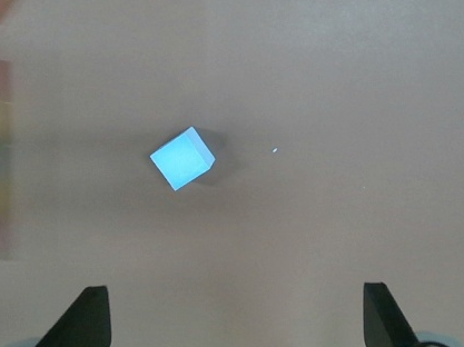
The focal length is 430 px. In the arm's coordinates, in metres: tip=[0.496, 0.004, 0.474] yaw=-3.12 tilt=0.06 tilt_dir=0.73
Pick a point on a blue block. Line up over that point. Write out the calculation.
Blue block: pixel (185, 158)
Going straight down, the gripper lands at: (268, 126)
Error right in the image ≈ -0.112 m
Error up in the image ≈ -0.036 m
Image right, in the arm's axes = (cos(yaw), sin(yaw)) = (cos(-3.12), sin(-3.12)) = (-1.000, -0.022)
Image up, in the arm's axes = (-sin(yaw), cos(yaw)) = (0.022, -1.000)
Move = error right × image right + error up × image up = -0.112 × (-1.000, -0.022) + (-0.036) × (0.022, -1.000) = (0.111, 0.038) m
Target = tip + move = (0.496, 0.004) + (0.111, 0.038) = (0.607, 0.042) m
Distance to move = √(0.111² + 0.038²) = 0.117 m
Lined up before the move (within 0.02 m)? 0.117 ≥ 0.02, so no
